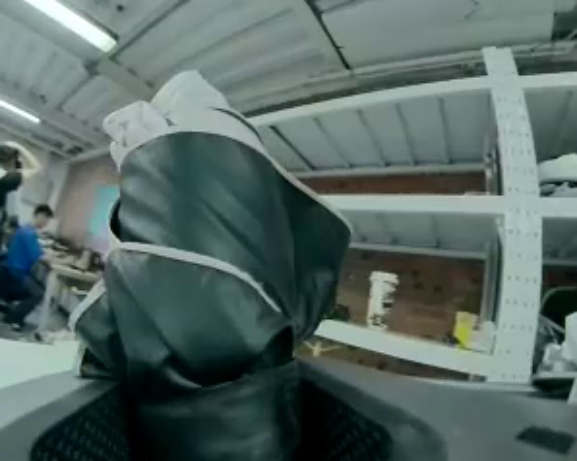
Query: Please tell me the depth of the surface at (335,70) as seen from the camera. No need to be exact.
Result: 6 ft
Query: Determine the distance from the surface at (452,88) to the surface at (384,47). No need to be exact.
Result: 3 ft
Query: How far away does the surface at (452,285) sit from the point where this was shot? No need to be exact.
Result: 4 ft
Query: Say which is nearer to the lens: the surface at (384,47) or the surface at (175,316).
Result: the surface at (175,316)
Query: For this image, determine the depth of the surface at (452,88). No need to be exact.
Result: 3 ft
